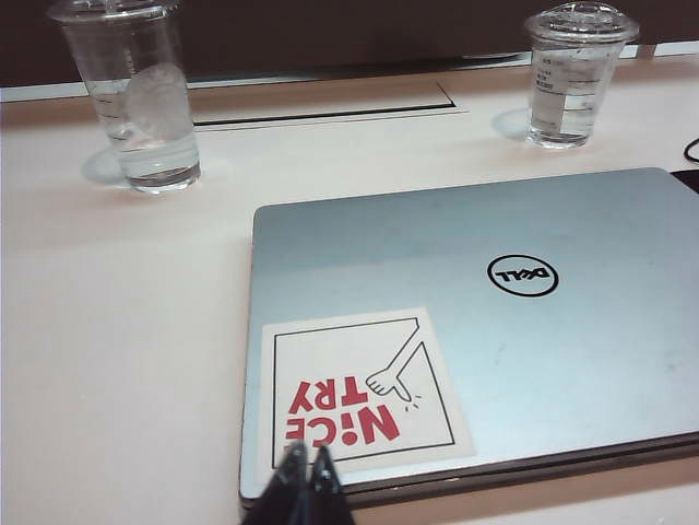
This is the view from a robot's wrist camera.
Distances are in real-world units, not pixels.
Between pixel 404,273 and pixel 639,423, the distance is 0.143 metres.
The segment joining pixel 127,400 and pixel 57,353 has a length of 0.063 metres.
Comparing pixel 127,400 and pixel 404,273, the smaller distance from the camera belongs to pixel 127,400.
